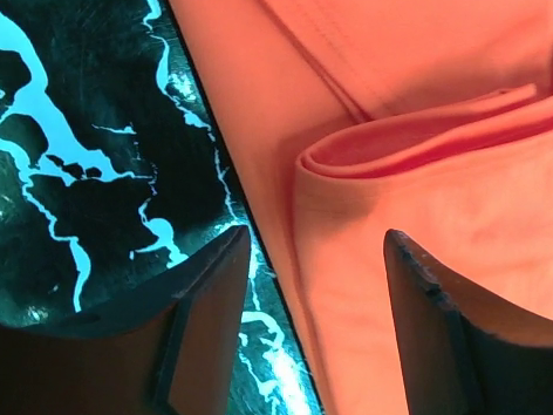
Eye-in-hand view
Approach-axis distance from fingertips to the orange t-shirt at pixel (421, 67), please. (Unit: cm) The orange t-shirt at pixel (421, 67) is 6.6 centimeters ahead.
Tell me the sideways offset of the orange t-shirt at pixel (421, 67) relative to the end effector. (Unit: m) 0.039 meters right, more or less.
